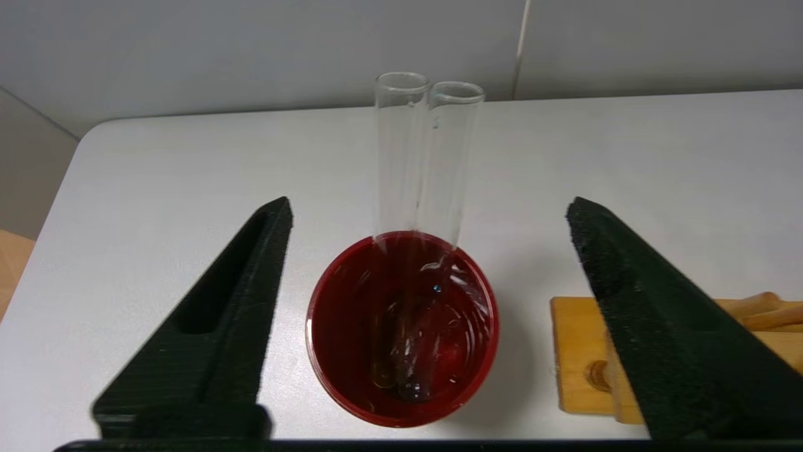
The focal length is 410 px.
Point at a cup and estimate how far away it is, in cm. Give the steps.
Pixel: (339, 377)
Edges: (402, 231), (402, 426)
Size in the image = 426 - 231 = 195 px
Actual size: about 8.1 cm
Distance = focal length * actual size / size in the image = 410 * 8.1 / 195 = 17.0 cm
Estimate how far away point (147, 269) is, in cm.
30.6
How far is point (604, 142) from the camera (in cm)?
29.5
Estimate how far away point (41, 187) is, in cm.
50.7
